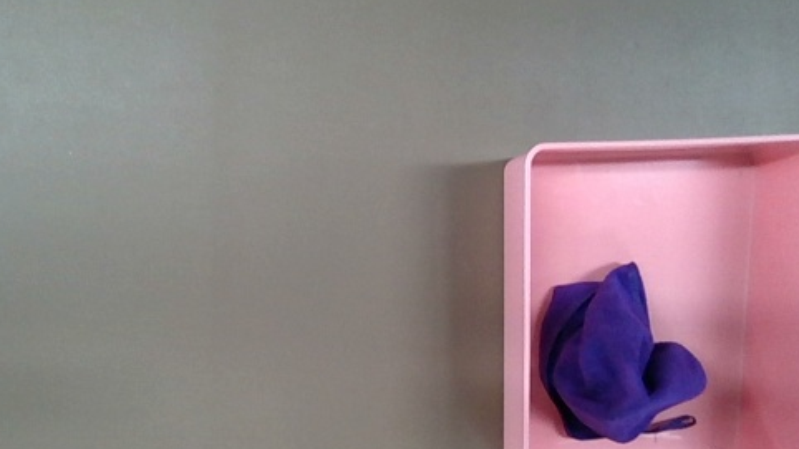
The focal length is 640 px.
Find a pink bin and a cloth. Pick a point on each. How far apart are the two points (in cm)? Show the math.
Pink bin: pixel (793, 322), depth ≈ 52.6 cm
Cloth: pixel (617, 358), depth ≈ 49.9 cm
Offset in the image plane ≈ 16.0 cm
Depth offset = 52.6 - 49.9 = 2.7 cm
Straight-line distance = √(offset in the image plane² + depth offset²) = √(16.0² + 2.7²) = 16.2 cm
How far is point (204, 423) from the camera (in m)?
0.593
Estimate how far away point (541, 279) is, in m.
0.571
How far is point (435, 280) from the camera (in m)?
0.573
